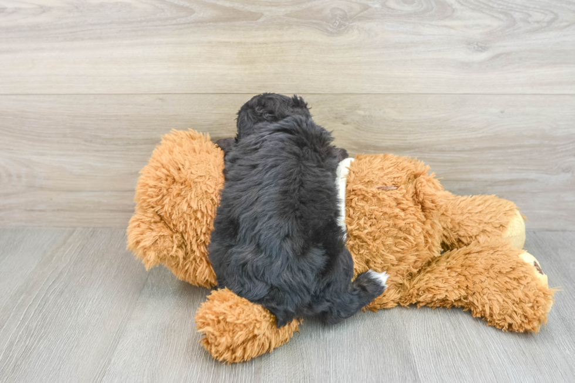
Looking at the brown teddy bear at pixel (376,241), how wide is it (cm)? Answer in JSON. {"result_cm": 22.5}
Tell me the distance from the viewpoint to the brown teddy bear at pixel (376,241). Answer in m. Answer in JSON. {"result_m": 0.593}
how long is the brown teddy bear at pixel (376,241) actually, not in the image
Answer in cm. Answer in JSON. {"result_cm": 47.0}
